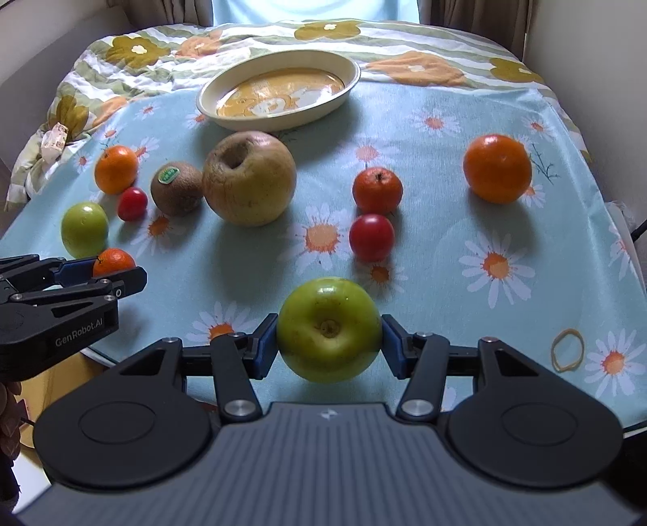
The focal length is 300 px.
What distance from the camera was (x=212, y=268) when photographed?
0.216m

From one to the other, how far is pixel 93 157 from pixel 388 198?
16.77 inches

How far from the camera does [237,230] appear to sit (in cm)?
23.3

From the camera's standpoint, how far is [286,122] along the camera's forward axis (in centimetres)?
27.3

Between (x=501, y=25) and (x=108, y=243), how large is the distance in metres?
1.618

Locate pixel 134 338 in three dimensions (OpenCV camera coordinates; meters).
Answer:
(-0.145, 0.067, 0.186)

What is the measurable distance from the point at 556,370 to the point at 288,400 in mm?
179

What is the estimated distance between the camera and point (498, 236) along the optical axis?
210 mm

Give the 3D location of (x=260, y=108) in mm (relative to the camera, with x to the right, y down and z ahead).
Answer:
(-79, -166, 321)

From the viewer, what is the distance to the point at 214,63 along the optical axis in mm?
876

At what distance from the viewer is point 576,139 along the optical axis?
48.0cm

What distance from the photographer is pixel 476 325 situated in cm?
17.5

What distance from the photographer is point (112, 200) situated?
0.896ft

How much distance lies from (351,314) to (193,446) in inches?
3.15

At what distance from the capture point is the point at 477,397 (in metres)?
0.056

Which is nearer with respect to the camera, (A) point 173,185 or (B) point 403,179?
(A) point 173,185

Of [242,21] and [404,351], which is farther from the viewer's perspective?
[242,21]

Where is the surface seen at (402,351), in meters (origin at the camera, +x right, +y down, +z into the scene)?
(0.026, 0.035, 0.098)

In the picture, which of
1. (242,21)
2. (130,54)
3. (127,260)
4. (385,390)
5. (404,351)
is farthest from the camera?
(242,21)

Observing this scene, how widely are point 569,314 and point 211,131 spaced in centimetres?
39.7

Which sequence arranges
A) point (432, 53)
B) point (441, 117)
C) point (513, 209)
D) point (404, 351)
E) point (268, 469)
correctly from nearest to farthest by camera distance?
point (268, 469)
point (404, 351)
point (513, 209)
point (441, 117)
point (432, 53)

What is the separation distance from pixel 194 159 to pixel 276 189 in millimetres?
155

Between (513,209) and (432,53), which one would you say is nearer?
(513,209)
